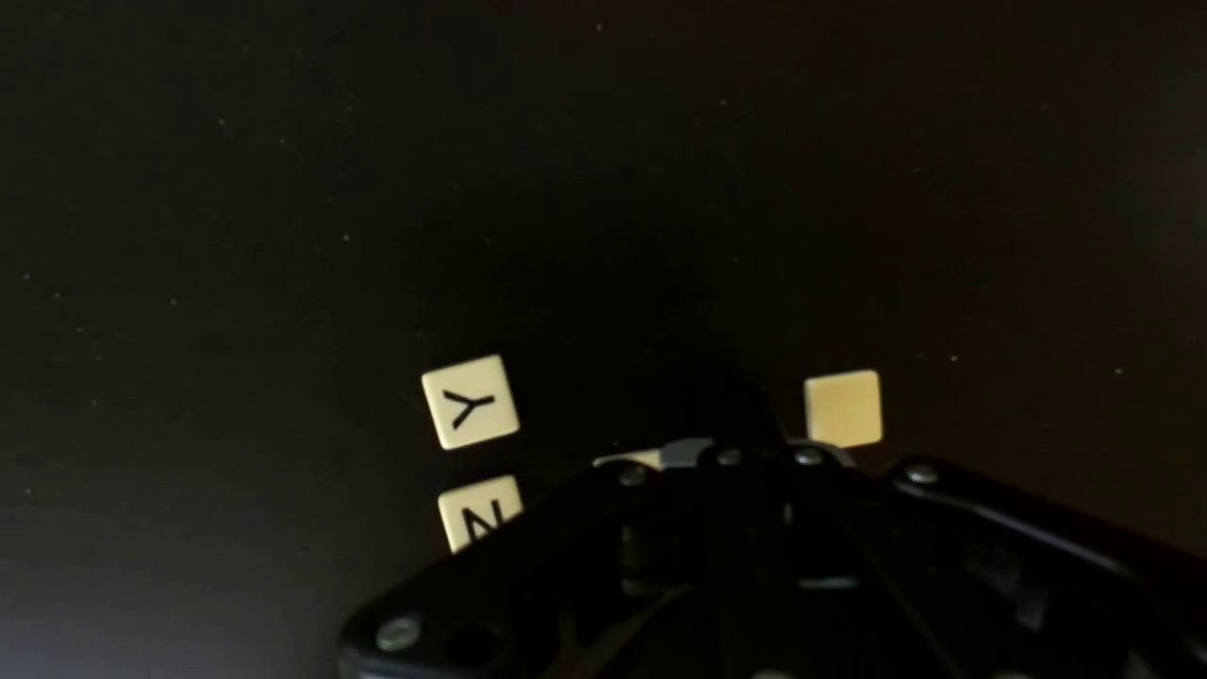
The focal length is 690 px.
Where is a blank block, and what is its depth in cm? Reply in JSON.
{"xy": [843, 407], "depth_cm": 17.9}
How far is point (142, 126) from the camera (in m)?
0.147
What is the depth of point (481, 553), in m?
0.099
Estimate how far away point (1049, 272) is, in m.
0.184
